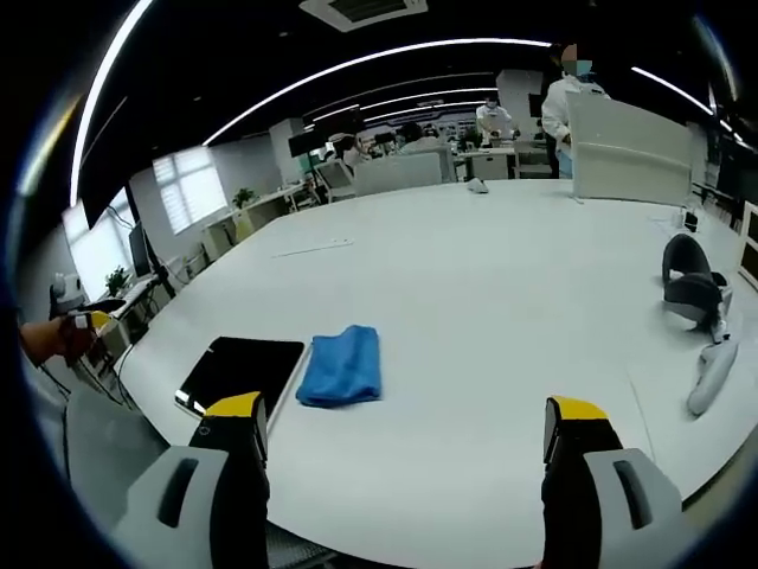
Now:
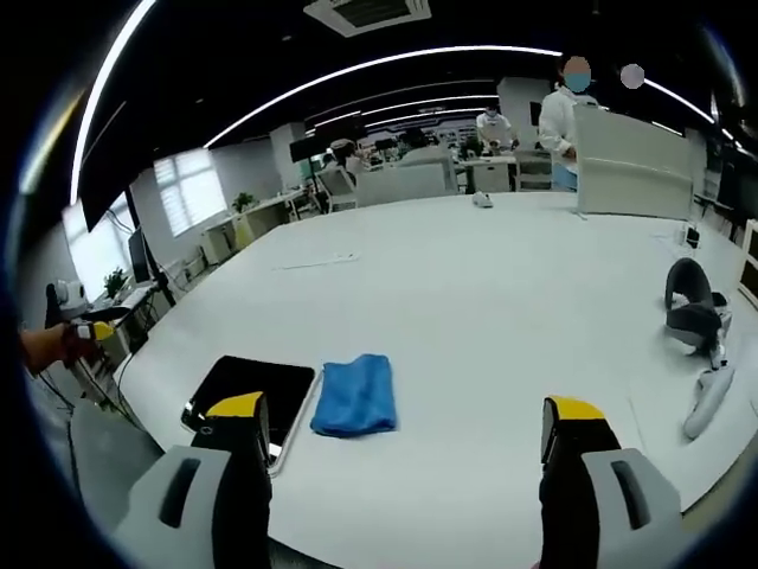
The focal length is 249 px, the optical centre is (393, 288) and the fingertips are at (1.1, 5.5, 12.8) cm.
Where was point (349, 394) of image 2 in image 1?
[335, 364]
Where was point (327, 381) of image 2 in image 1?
[315, 353]
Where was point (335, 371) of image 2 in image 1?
[324, 343]
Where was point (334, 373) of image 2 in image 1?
[322, 346]
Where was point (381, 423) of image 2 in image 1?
[366, 392]
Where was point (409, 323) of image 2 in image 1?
[399, 299]
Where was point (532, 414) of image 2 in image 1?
[527, 392]
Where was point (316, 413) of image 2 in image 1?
[303, 383]
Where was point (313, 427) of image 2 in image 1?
[298, 397]
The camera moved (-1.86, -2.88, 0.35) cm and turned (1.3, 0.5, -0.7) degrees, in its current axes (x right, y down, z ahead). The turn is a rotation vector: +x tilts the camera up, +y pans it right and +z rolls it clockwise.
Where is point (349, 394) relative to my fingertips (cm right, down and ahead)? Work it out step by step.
Match in image 1: (335, 364)
Lens distortion: too large to triangulate
Depth ≈ 26.5 cm
Right of the camera ≈ -5.0 cm
Down from the camera ≈ 12.1 cm
From the fingertips = (right, down, depth) − fingertips = (-5.0, 12.1, 26.5) − (1.1, 5.5, 12.8) = (-6.1, 6.6, 13.7) cm
Is that point where the fingertips would close? no
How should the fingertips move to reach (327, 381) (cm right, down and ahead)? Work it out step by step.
Match in image 1: (315, 353)
Lens distortion: too large to triangulate
Depth ≈ 29.2 cm
Right of the camera ≈ -8.3 cm
Down from the camera ≈ 11.7 cm
From the fingertips = (right, down, depth) − fingertips = (-8.3, 11.7, 29.2) − (1.1, 5.5, 12.8) = (-9.4, 6.2, 16.4) cm
Is that point where the fingertips would close? no
